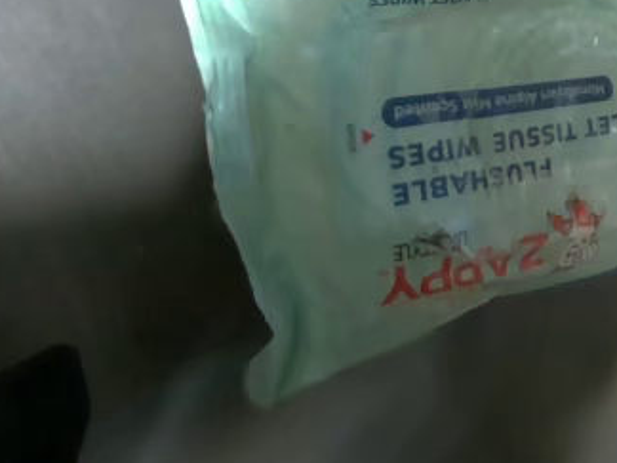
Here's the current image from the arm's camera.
> The distance from the gripper fingertips to the green packet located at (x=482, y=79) is what? I need it in meters.
0.053 m
